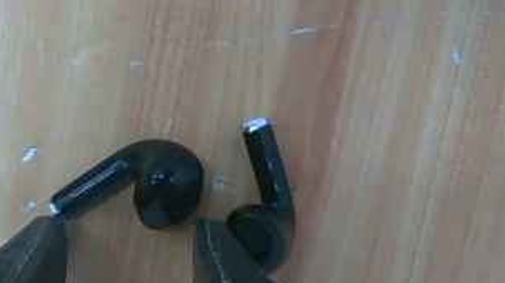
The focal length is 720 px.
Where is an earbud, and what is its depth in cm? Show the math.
Pixel: (154, 165)
Endpoints: (67, 184), (202, 184)
Apparent size = 202 - 67 = 135 px
Actual size: about 2.8 cm
Distance = focal length * actual size / apparent size = 720 * 2.8 / 135 = 14.9 cm
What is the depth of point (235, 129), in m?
0.151
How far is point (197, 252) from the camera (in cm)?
13.9
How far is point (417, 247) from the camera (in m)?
0.158
